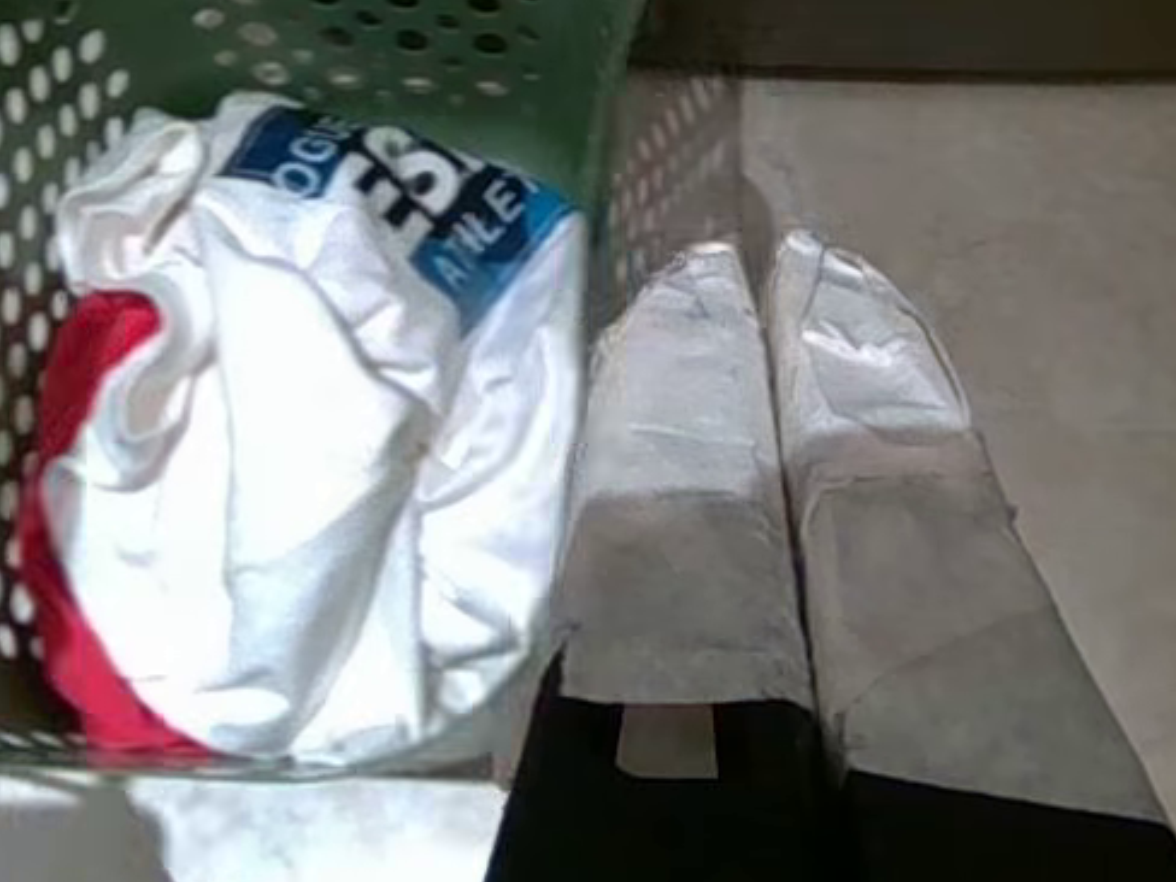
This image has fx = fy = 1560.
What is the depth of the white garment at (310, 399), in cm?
63.3
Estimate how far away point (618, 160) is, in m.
0.786
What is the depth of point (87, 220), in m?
0.629
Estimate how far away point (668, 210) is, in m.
0.778
